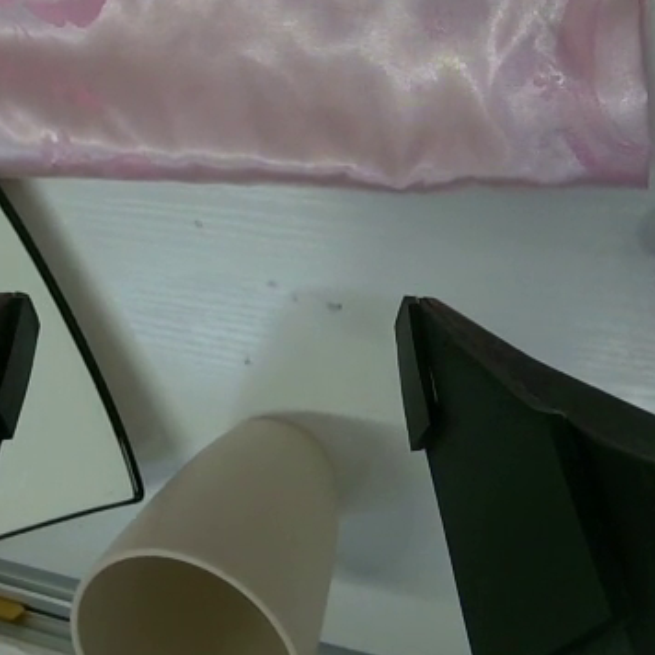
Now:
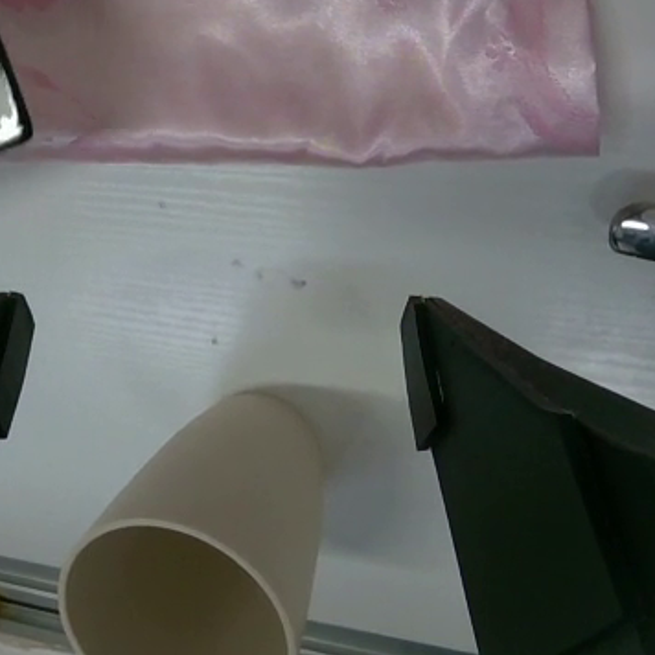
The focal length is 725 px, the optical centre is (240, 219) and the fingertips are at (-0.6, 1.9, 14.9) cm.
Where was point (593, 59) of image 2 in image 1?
[645, 89]
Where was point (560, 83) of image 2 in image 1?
[610, 114]
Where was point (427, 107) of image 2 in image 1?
[471, 135]
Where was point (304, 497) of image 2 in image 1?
[323, 526]
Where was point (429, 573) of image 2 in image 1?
[445, 601]
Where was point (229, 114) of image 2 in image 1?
[268, 137]
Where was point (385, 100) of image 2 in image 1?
[428, 127]
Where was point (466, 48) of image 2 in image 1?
[513, 77]
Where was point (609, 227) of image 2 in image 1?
out of view
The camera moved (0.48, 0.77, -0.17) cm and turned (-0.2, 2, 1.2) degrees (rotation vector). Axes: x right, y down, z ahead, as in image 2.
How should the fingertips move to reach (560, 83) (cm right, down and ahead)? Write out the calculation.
In image 1: (610, 114)
Lens distortion: small
Without the rotation = (610, 114) rotated by (0.2, -2, -1.2) degrees = (577, 106)
Parallax in y = 106 - 83 = 23 px
Pixels from centre = 106 - 219 = -113 px
Depth = (focal length × move down - pixels from centre × move ahead) / parallax = (725 × 0.77 - (-113) × (-0.17)) / 23 = (558.25 - 19.21) / 23 = 539.04 / 23 = 23.4 cm
Right of the camera = (x - centre x) × depth / focal length = (560 - 240) × 23.4 / 725 = 10.3 cm
Down from the camera = (y - centre y) × depth / focal length = (83 - 219) × 23.4 / 725 = -4.4 cm
From the fingertips = (right, down, depth) - fingertips = (10.3, -4.4, 23.4) - (-0.6, 1.9, 14.9) = (10.9, -6.3, 8.5) cm
Between the fingers? no
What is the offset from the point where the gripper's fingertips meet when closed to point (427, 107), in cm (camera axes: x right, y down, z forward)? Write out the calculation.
In image 1: (471, 135)
Lens distortion: small
Without the rotation = (471, 135) rotated by (0.2, -2, -1.2) degrees = (442, 129)
Parallax in y = 129 - 107 = 22 px
Pixels from centre = 129 - 219 = -90 px
Depth = (focal length × move down - pixels from centre × move ahead) / parallax = (725 × 0.77 - (-90) × (-0.17)) / 22 = (558.25 - 15.3) / 22 = 542.95 / 22 = 24.7 cm
Right of the camera = (x - centre x) × depth / focal length = (427 - 240) × 24.7 / 725 = 6.4 cm
Down from the camera = (y - centre y) × depth / focal length = (107 - 219) × 24.7 / 725 = -3.8 cm
From the fingertips = (right, down, depth) - fingertips = (6.4, -3.8, 24.7) - (-0.6, 1.9, 14.9) = (7.0, -5.7, 9.8) cm
Between the fingers? no
